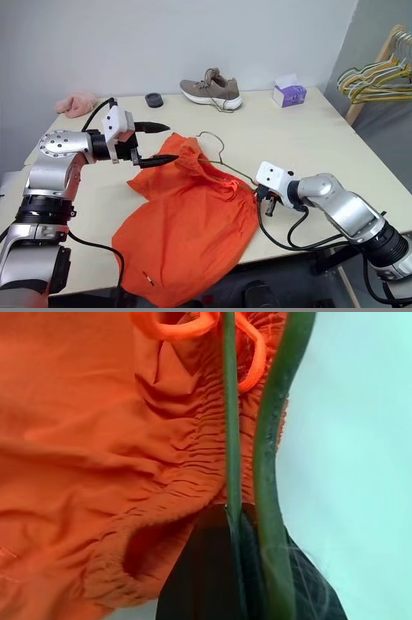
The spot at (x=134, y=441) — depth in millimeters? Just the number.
114
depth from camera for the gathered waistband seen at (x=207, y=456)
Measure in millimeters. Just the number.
107
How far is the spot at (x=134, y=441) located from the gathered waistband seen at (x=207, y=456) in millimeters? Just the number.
25
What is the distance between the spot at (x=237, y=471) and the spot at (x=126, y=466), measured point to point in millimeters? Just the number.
39
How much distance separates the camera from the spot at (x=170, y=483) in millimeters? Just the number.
107
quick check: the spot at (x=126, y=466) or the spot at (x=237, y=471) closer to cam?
spot at (x=237, y=471)
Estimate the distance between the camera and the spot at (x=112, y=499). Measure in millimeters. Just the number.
108
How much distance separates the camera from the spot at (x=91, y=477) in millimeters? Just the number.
111
